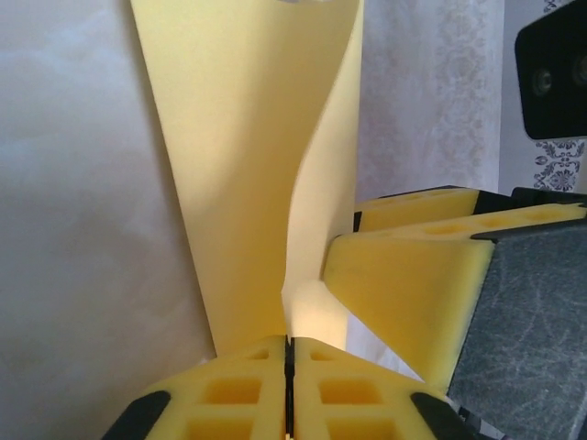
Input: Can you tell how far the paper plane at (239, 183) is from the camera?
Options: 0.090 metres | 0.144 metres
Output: 0.090 metres
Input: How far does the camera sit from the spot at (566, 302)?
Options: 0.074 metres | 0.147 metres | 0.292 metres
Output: 0.074 metres
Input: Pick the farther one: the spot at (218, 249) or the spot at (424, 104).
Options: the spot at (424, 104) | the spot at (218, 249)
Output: the spot at (424, 104)
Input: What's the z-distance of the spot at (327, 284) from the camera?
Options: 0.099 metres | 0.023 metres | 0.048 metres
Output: 0.099 metres
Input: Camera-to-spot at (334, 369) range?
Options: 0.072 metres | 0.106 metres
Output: 0.072 metres
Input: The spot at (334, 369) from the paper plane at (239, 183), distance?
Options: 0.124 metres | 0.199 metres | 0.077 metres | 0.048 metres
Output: 0.048 metres
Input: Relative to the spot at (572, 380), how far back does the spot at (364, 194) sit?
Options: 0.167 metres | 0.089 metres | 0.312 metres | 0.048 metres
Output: 0.089 metres
